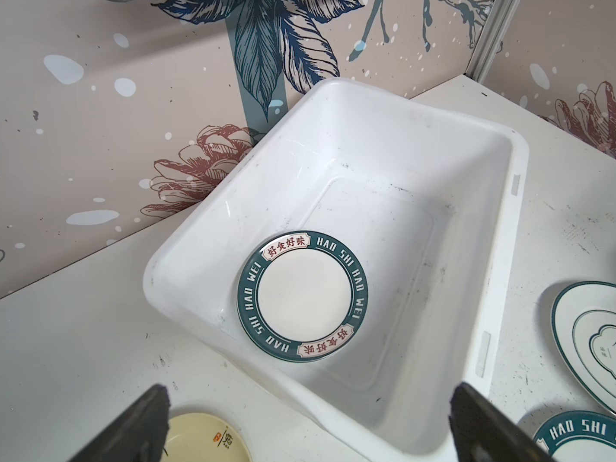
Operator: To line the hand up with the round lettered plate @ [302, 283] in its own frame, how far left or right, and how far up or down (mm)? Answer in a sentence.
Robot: You'd move 3 millimetres left and 165 millimetres down.
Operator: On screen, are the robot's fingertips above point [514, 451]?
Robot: Yes.
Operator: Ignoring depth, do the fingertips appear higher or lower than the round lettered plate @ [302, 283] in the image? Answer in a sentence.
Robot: In the image, the fingertips appear lower than the round lettered plate @ [302, 283].
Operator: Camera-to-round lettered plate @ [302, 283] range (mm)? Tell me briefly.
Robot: Roughly 419 millimetres.
